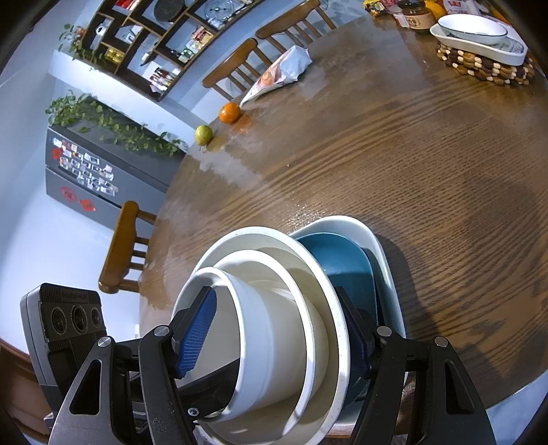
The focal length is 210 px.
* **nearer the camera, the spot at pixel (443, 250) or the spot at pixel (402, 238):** the spot at pixel (443, 250)
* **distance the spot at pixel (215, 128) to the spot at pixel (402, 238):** 65.6 cm
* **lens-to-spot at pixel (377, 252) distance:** 11.6 cm
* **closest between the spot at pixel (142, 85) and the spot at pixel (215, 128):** the spot at pixel (215, 128)
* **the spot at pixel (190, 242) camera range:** 36.4 cm
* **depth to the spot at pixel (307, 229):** 16.1 cm
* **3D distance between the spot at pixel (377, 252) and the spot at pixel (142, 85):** 167.0 cm
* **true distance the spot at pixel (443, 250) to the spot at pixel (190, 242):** 36.8 cm
